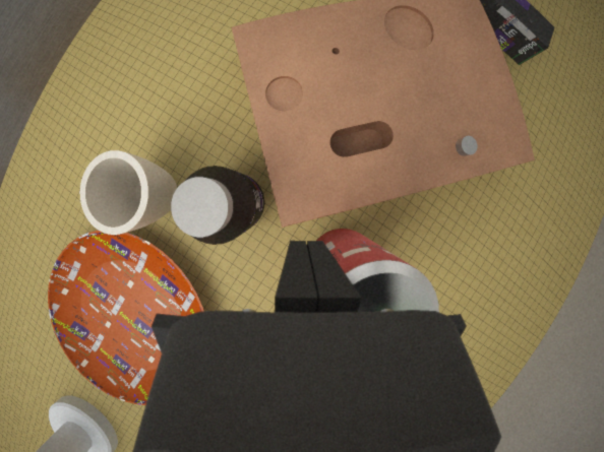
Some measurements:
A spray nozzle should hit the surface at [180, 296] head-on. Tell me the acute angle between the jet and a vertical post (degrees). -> ~28°.
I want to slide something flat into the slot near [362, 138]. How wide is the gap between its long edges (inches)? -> ~0.7 inches.
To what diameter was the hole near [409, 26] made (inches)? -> ~1.5 inches.
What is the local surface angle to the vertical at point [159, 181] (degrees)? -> ~3°.
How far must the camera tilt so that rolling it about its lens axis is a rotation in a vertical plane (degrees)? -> ~85°.
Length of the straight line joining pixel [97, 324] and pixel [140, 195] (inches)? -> ~5.4 inches.
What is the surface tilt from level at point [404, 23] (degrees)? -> ~0°.
